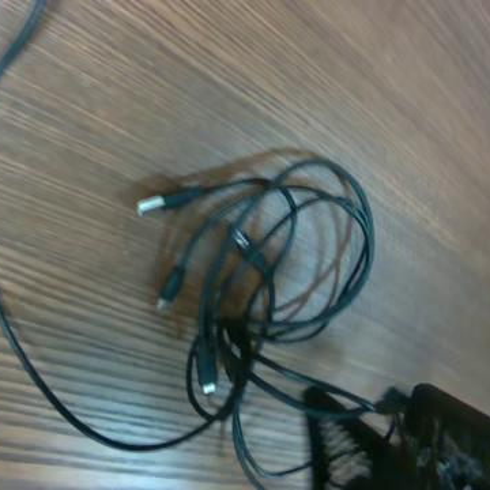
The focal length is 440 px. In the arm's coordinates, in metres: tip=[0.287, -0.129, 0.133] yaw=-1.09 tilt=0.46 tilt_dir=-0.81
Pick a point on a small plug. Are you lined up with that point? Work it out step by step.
Small plug: pixel (173, 283)
Spot straight below the gripper: (70, 226)
Gap right in the picture ≈ 0.055 m
Gap up in the picture ≈ -0.041 m
Picture right, in the arm's axes = (cos(yaw), sin(yaw)) = (cos(-1.09), sin(-1.09)) = (0.462, -0.887)
Picture up, in the arm's axes = (-sin(yaw), cos(yaw)) = (0.887, 0.462)
Move = gap right × picture right + gap up × picture up = 0.055 × (0.462, -0.887) + (-0.041) × (0.887, 0.462) = (-0.011, -0.068) m
Goal = tip + move = (0.287, -0.129) + (-0.011, -0.068) = (0.276, -0.197) m
Length of the move = √((-0.011)² + (-0.068)²) = 0.069 m
Lined up (within 0.02 m)? 0.069 ≥ 0.02, so no
